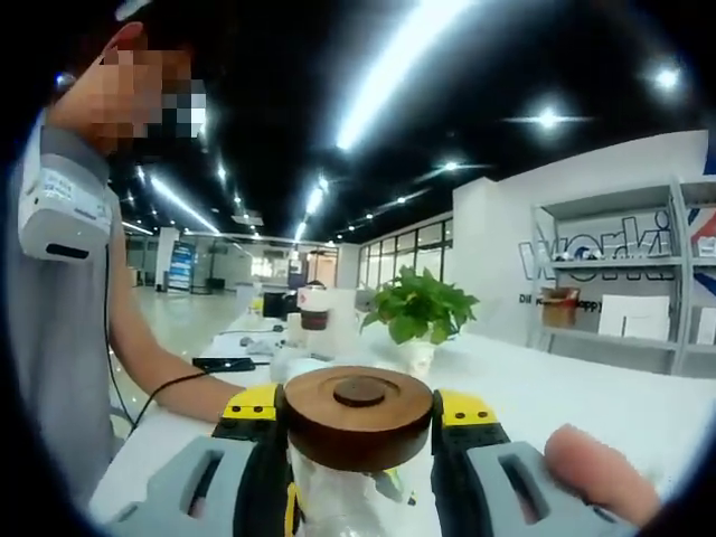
**Question:** Estimate how far pixel x=255, y=229 lies from pixel x=394, y=160 in the physical scene.
**Answer:** roughly 4.07 metres

**Question:** With pixel x=313, y=385 as zero, what's the depth of pixel x=255, y=229?
**Answer:** roughly 5.43 metres

**Question:** Estimate the camera's range to pixel x=435, y=120.
**Answer:** roughly 2.19 metres

**Question:** What's the distance from my viewpoint to pixel x=264, y=275?
**Answer:** roughly 5.54 metres

**Question:** Between pixel x=394, y=160 and pixel x=417, y=410, which is at greater depth?
**Answer:** pixel x=394, y=160

**Question:** What distance is pixel x=486, y=224 from the camera at?
**Answer:** roughly 2.88 metres

